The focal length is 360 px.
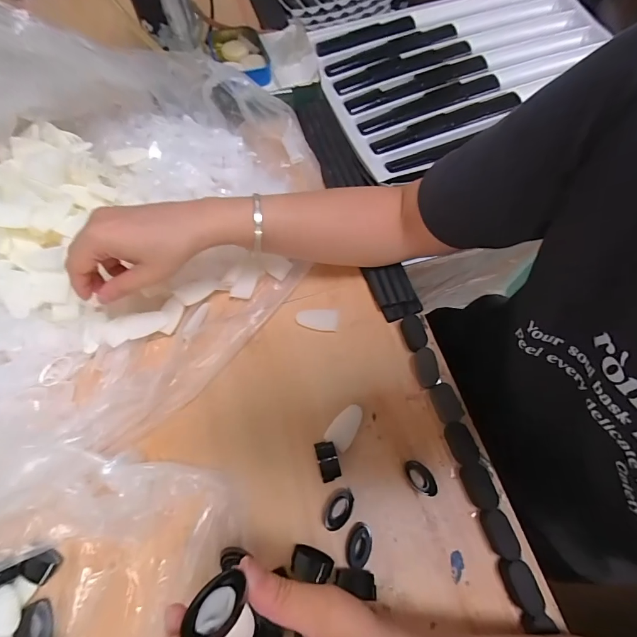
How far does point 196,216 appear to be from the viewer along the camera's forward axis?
0.944 ft

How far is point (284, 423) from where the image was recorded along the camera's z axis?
351mm

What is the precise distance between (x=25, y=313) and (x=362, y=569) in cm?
39.1

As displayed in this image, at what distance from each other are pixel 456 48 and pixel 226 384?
2.137 ft

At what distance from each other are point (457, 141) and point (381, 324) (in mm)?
324

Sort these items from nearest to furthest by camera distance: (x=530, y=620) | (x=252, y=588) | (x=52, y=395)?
(x=252, y=588), (x=530, y=620), (x=52, y=395)

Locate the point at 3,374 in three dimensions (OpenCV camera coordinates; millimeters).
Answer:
(-303, 54, 342)

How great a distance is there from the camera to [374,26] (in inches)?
23.93

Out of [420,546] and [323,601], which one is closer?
[323,601]

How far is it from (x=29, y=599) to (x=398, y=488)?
1.040ft

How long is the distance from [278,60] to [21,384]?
49.5 centimetres

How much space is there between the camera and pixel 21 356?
0.35 metres

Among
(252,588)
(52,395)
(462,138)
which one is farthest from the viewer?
(462,138)

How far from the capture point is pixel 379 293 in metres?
0.38

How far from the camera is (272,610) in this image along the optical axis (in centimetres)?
18.1

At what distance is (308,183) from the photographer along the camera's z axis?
17.14 inches

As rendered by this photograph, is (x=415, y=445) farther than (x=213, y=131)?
No

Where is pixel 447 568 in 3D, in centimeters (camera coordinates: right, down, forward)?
(10.9, 21.1, 30.1)

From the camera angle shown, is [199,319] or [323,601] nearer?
[323,601]

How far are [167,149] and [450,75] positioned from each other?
456 mm

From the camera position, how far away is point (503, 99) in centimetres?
54.5

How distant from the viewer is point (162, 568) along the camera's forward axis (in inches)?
11.46

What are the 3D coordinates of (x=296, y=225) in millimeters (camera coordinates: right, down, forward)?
(-20, -86, 326)
